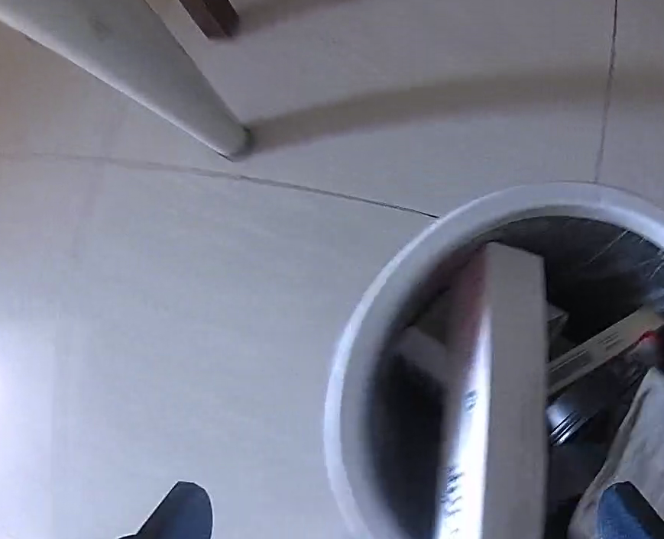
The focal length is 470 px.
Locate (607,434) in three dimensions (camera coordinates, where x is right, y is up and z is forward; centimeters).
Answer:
(15.6, -9.0, 22.0)

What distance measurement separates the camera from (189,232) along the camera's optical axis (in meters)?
0.535

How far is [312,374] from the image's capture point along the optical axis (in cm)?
49.6

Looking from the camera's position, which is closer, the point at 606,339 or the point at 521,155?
the point at 606,339

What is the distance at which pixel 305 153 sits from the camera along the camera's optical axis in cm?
52.1

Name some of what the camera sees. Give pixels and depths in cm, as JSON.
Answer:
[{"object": "round white plastic trash bin", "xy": [352, 365], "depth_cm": 22.4}, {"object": "pale tiled floor", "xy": [92, 288], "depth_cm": 55.3}, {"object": "long flat white cardboard box", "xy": [493, 441], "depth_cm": 19.8}]

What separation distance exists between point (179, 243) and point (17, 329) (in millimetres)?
306

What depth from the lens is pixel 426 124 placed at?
0.503 m

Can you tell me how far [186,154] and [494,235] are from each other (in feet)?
1.390

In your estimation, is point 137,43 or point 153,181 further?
point 153,181

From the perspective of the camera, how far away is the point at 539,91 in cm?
48.7

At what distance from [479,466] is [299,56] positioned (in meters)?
0.506

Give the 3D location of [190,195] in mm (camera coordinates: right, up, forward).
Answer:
(-170, 93, 539)

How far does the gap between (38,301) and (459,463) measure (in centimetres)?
60.4

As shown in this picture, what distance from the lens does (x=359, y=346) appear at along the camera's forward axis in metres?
0.225

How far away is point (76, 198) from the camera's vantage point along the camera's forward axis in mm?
571

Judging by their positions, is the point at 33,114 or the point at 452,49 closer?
the point at 452,49

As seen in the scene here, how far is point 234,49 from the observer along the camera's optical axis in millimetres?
551
